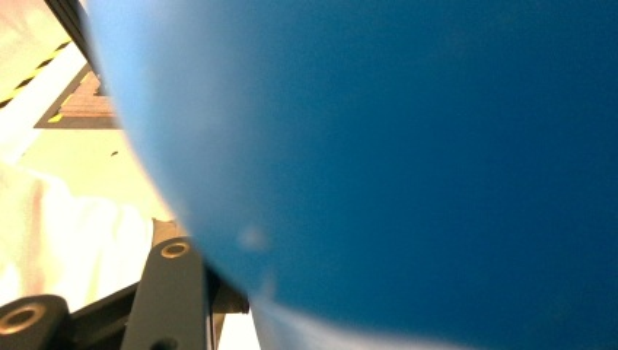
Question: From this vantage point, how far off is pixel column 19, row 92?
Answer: 135.9 cm.

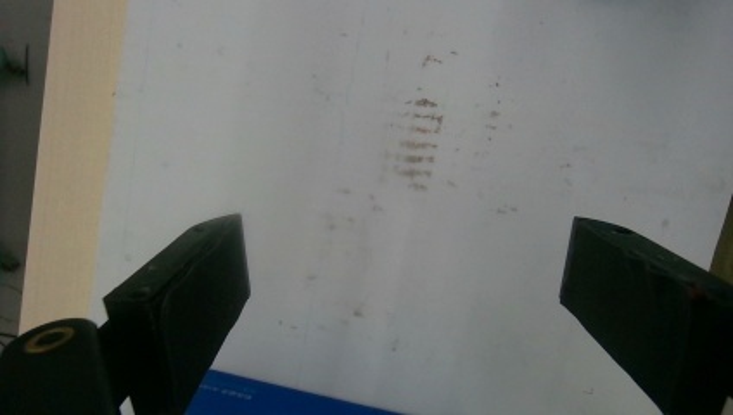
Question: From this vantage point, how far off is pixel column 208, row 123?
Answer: 31.7 cm.

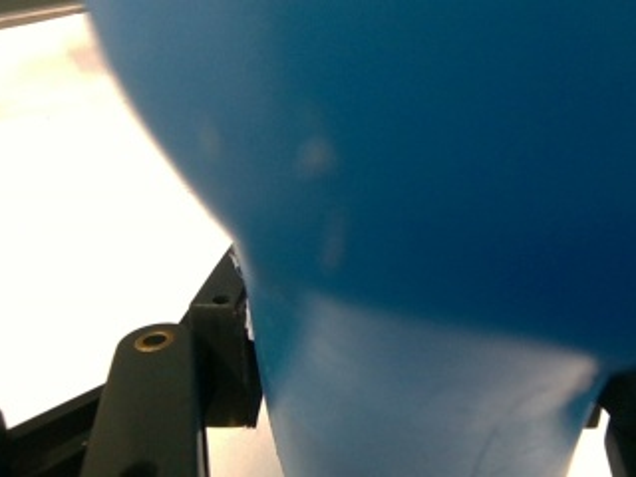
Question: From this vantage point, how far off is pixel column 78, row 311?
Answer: 20.0 cm.

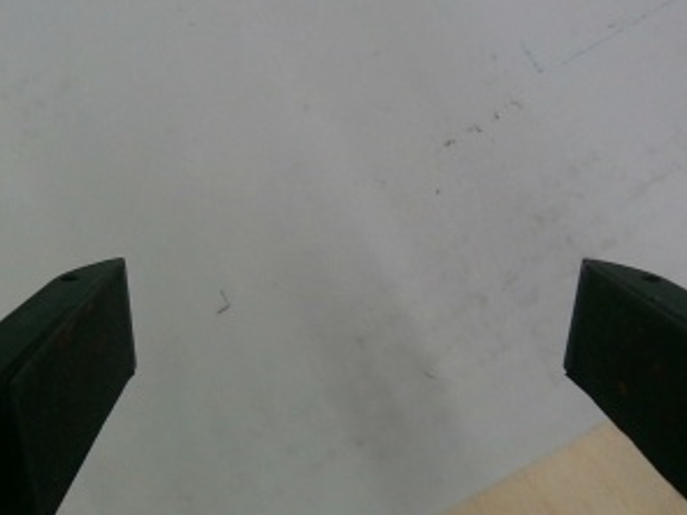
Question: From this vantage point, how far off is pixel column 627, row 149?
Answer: 19.5 cm.

